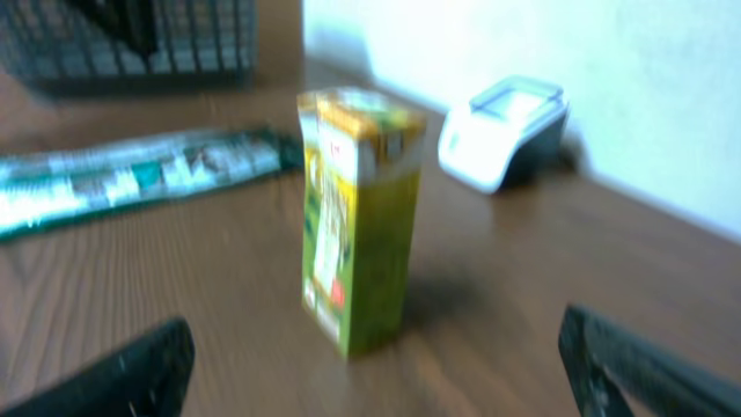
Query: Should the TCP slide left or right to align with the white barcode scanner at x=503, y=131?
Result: right
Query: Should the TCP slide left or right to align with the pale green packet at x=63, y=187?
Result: left
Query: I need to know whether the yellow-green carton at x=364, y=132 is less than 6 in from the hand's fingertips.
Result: yes
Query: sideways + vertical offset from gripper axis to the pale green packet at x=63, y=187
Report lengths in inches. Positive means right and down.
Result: (-10.5, 1.9)
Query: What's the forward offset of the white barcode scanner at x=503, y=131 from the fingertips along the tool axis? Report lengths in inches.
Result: 11.4
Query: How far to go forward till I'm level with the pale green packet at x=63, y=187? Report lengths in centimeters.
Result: 22.9
